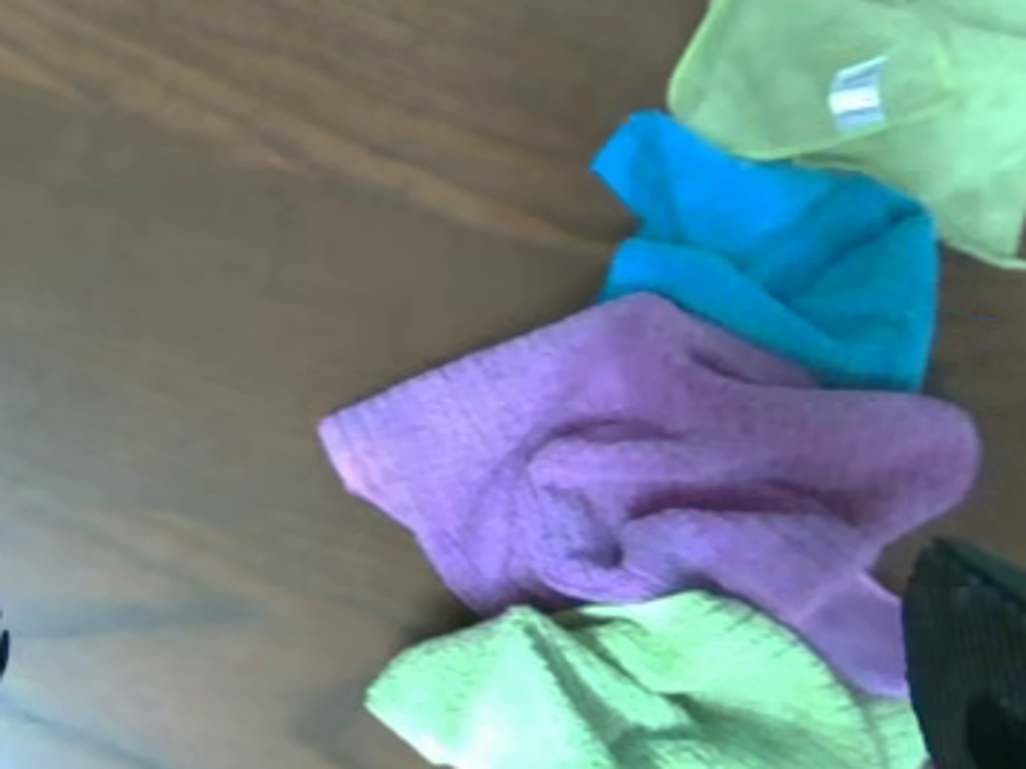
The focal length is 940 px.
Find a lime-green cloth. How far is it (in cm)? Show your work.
Position in the image: (666, 695)
Edge pixels: (371, 693), (856, 693)
Size in the image = 856 - 371 = 485 px
Actual size: about 17.9 cm
Distance from the camera = focal length * actual size / size in the image = 940 * 17.9 / 485 = 34.7 cm
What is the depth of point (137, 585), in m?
0.360
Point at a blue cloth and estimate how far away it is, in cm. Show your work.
Position in the image: (781, 247)
Edge pixels: (643, 218), (933, 307)
Size in the image = sqrt((933 - 643)^2 + (307 - 218)^2) = 303 px
Actual size: about 12.9 cm
Distance from the camera = focal length * actual size / size in the image = 940 * 12.9 / 303 = 40.0 cm
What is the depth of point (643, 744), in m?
0.328
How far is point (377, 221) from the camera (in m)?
0.416
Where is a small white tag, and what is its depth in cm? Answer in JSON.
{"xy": [859, 82], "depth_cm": 42.6}
